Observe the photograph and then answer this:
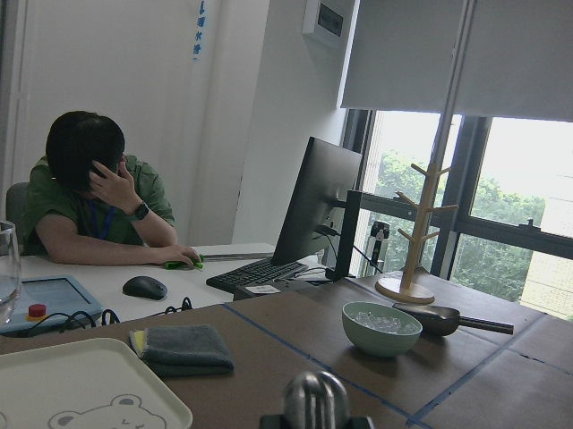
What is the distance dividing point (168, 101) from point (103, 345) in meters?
2.364

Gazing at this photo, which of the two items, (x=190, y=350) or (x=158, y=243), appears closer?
(x=190, y=350)

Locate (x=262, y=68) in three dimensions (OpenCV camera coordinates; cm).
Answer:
(-13.7, -84.1, 235.2)

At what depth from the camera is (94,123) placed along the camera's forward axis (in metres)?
1.166

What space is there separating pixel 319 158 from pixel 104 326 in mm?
609

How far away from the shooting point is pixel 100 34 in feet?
7.515

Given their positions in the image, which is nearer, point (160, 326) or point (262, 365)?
point (262, 365)

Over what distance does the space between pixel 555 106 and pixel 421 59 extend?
820 mm

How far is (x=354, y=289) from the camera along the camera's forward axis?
1.040m

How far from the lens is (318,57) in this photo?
8.818ft

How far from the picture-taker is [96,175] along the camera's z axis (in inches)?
45.42

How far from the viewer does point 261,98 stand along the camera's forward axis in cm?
239.9

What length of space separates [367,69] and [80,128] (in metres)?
2.147

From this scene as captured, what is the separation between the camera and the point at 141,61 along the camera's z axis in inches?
98.10

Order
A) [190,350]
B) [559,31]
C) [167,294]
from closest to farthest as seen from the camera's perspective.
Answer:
1. [190,350]
2. [167,294]
3. [559,31]

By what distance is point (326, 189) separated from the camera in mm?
1136

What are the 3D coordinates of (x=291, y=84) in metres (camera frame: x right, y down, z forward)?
(0.027, -0.815, 2.558)

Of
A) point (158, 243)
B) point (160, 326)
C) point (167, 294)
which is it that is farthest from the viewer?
point (158, 243)

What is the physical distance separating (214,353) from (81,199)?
0.930 meters

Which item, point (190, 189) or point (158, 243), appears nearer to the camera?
point (158, 243)

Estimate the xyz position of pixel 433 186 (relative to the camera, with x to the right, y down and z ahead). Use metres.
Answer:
(0.375, -0.078, 1.066)

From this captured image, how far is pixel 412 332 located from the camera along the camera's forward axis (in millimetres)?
683

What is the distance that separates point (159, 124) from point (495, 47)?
205.0 cm
